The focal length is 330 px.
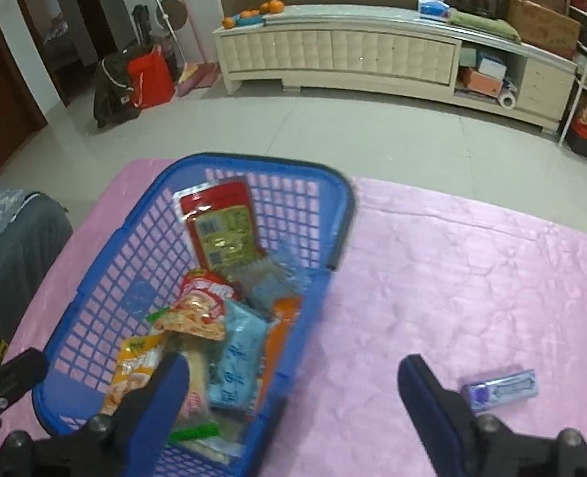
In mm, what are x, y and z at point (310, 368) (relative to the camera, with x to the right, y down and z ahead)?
(16, 118, 278)

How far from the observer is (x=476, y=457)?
5.6 cm

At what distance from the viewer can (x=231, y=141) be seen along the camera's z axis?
4.270ft

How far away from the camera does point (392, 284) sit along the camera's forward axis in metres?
0.322

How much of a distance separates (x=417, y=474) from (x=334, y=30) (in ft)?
4.856

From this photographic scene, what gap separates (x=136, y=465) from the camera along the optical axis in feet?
0.193

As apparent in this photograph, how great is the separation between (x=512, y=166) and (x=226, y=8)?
169.9 centimetres

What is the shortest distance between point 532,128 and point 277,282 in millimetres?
1621

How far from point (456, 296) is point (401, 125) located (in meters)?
1.118

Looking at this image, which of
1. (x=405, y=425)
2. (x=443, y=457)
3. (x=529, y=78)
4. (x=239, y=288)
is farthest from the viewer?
(x=529, y=78)

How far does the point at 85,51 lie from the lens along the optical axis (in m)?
2.630

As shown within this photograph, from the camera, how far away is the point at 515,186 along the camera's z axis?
3.244 ft

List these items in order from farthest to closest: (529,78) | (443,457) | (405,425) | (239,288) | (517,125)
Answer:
(517,125)
(529,78)
(239,288)
(405,425)
(443,457)

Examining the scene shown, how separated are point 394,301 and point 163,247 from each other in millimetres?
232

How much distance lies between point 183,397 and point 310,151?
116.4 centimetres

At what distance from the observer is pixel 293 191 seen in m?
0.271

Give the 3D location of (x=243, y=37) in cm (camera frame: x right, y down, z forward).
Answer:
(-23.2, -96.0, 131.3)

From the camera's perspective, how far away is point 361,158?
113.5 cm

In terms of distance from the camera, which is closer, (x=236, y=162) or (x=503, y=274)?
(x=236, y=162)

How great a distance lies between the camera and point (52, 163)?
157.0 cm

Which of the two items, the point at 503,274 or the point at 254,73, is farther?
the point at 254,73

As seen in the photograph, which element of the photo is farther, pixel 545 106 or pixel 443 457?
pixel 545 106

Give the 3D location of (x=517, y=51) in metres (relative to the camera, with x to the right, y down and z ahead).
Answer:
(0.931, -0.819, 0.947)
